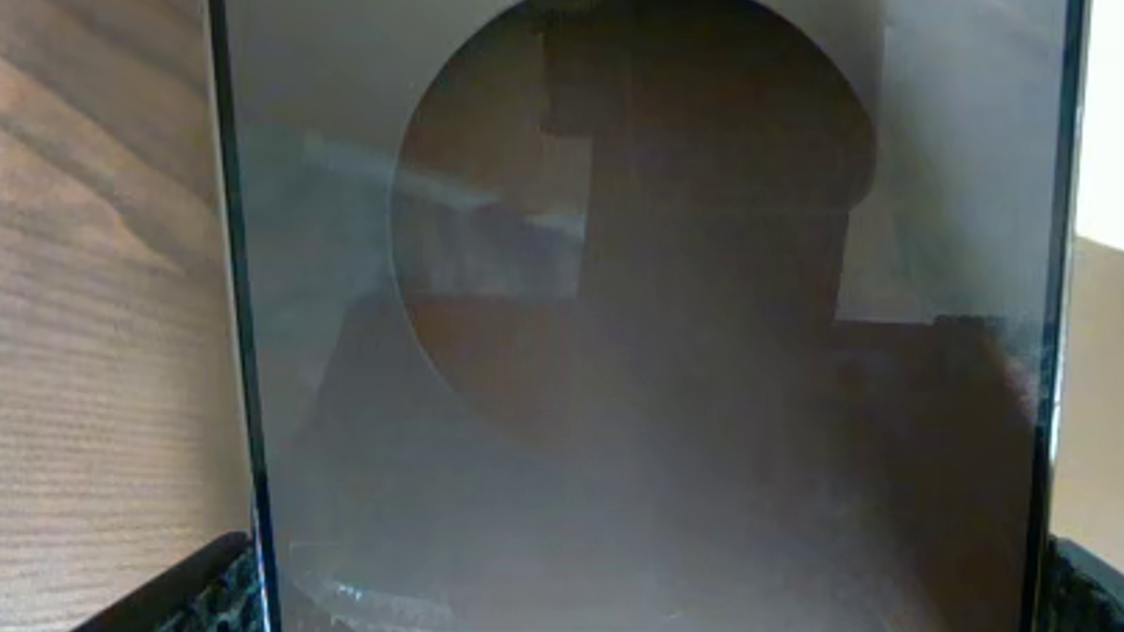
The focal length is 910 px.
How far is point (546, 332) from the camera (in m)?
0.08
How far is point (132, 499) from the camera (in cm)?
31.4
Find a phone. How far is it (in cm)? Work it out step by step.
Position in the image: (644, 18)
Endpoints: (235, 268), (1064, 268)
Size in the image = 1064 - 235 = 829 px
True size ≈ 7.5 cm
Depth = focal length × true size / size in the image = 910 × 7.5 / 829 = 8.2 cm
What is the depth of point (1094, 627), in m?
0.08
